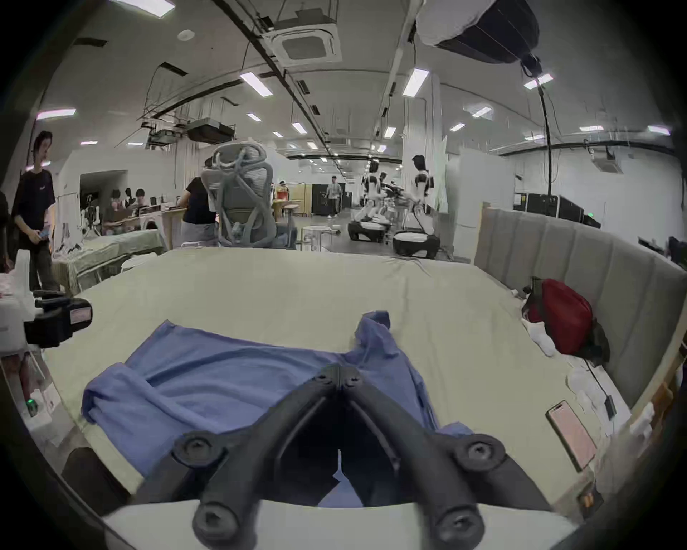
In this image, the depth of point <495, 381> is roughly 29 cm.
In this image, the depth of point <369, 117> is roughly 589 cm.
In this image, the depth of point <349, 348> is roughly 41 cm.
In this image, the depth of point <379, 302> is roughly 59 cm.
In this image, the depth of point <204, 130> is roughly 421 cm.
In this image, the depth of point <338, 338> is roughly 44 cm.
